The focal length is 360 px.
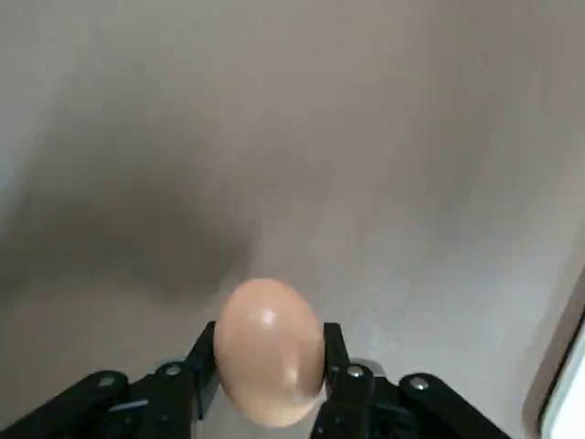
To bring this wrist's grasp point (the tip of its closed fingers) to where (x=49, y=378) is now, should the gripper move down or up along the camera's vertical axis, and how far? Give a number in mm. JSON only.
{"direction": "down", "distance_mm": 18}

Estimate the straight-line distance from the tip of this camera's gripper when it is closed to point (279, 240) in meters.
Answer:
0.05

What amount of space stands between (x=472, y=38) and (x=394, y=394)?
0.20m

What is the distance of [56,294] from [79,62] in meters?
0.10

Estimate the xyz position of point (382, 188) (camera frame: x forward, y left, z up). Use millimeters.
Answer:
(197, -49, 20)

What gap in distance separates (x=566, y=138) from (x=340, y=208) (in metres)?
0.17

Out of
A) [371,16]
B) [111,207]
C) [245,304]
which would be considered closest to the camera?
[245,304]

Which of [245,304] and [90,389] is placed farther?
[245,304]

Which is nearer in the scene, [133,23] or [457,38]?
[133,23]

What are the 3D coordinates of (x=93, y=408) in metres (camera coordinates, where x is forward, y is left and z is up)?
(0.092, 0.052, -0.048)

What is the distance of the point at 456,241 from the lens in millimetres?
219

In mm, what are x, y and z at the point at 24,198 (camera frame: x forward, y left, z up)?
(145, 111, 11)

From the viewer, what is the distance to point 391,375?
0.713ft

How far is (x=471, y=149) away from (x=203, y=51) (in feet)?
0.51

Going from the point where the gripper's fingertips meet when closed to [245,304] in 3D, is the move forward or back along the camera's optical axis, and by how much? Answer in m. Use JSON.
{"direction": "back", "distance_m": 0.024}

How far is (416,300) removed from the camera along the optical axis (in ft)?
0.71

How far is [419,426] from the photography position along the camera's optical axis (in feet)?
0.31

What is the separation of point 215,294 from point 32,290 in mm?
78

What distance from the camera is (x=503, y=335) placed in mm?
245

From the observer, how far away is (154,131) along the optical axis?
15.4 centimetres

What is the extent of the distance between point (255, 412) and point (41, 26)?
16.9cm

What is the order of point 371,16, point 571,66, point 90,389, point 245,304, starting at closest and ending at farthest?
point 90,389
point 245,304
point 371,16
point 571,66

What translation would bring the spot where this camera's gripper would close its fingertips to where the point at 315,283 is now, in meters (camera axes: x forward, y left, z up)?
(0.034, -0.020, 0.019)

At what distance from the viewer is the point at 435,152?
0.656 feet

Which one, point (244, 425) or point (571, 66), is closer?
point (244, 425)

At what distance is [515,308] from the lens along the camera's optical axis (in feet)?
0.80

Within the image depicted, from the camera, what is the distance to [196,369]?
112 mm
